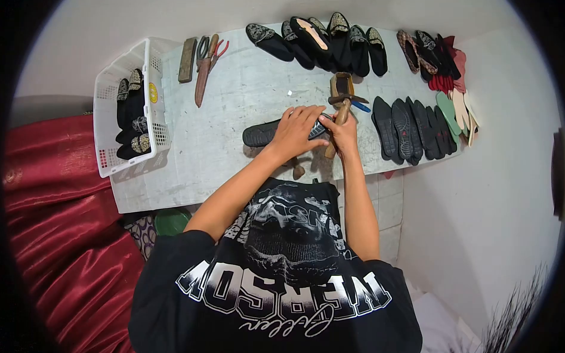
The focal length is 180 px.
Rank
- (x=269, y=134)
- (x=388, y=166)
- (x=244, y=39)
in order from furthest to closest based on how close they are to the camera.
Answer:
(x=388, y=166) > (x=244, y=39) > (x=269, y=134)

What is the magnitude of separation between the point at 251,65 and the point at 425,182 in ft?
6.30

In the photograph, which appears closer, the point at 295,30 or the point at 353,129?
the point at 353,129

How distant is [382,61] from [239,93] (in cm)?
62.8

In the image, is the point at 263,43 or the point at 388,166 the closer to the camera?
the point at 263,43

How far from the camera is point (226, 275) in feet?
0.68

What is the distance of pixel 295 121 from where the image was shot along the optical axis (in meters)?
0.42

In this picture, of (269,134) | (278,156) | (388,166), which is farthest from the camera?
(388,166)

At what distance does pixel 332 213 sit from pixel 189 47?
32.27 inches

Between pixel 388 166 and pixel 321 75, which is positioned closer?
pixel 321 75

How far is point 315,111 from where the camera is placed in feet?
1.38

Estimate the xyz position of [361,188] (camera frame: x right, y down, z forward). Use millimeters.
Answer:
(184, 28, 401)

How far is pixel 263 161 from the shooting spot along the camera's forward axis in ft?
1.33

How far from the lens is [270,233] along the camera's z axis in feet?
1.01

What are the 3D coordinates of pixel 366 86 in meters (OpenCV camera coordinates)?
(0.340, -0.369, 0.630)

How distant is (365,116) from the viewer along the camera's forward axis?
63.9cm

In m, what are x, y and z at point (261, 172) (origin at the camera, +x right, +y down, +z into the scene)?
(-0.047, -0.008, 0.401)

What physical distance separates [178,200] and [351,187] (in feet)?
2.11

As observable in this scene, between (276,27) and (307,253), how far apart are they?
2.578 ft

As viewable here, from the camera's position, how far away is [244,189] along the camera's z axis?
0.39 meters

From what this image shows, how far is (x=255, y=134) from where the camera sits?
495 mm

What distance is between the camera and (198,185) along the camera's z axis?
0.66m

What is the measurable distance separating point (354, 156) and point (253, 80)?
0.46 metres
